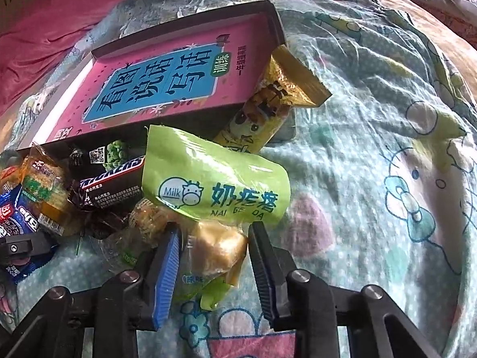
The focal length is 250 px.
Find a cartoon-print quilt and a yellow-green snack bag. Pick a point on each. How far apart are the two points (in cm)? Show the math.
Cartoon-print quilt: at (404, 198), depth ≈ 12.3 cm
Yellow-green snack bag: at (193, 176), depth ≈ 10.4 cm
Offset across the image ≈ 13.0 cm
Depth offset = 12.3 − 10.4 = 1.9 cm
Straight-line distance = √(offset across the image² + depth offset²) = √(13.0² + 1.9²) = 13.1 cm
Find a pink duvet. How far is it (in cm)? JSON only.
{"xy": [60, 17], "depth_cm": 58.1}
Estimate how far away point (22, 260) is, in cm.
14.1
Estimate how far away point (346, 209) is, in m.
0.128
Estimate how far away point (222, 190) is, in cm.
10.8
